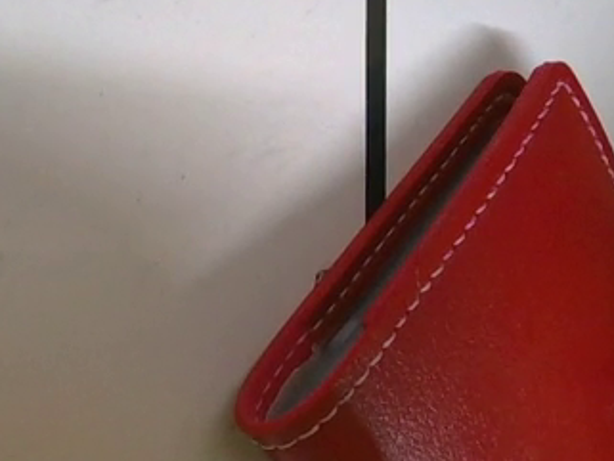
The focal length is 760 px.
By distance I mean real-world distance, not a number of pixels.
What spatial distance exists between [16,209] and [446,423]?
0.060 meters

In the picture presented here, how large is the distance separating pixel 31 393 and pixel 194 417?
0.021 meters

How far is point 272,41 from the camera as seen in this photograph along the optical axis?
0.103 metres

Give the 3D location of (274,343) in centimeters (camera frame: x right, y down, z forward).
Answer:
(-0.4, 1.5, 10.1)

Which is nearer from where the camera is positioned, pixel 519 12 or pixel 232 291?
pixel 232 291

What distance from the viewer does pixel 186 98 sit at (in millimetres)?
96

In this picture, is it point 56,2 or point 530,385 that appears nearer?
point 56,2

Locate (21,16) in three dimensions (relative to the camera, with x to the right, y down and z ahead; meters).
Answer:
(-0.032, -0.024, 0.084)

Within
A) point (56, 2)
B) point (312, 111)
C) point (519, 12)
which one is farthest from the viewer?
point (519, 12)

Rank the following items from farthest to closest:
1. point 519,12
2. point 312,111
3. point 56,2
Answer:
point 519,12, point 312,111, point 56,2

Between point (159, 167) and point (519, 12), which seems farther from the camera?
point (519, 12)

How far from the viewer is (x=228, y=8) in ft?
0.325

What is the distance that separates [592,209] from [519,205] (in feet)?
0.060

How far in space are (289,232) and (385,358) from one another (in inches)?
0.91

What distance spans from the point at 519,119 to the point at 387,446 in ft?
0.167

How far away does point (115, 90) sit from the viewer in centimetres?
9.0

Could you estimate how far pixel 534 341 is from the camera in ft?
0.364

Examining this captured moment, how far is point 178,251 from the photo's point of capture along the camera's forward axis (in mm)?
95

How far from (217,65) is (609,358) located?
0.077 meters

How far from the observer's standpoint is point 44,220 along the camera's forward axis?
0.279 feet

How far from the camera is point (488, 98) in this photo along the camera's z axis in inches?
4.81

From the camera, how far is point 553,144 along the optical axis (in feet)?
0.374

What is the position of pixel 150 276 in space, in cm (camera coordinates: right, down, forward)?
(-1.9, 0.6, 9.3)
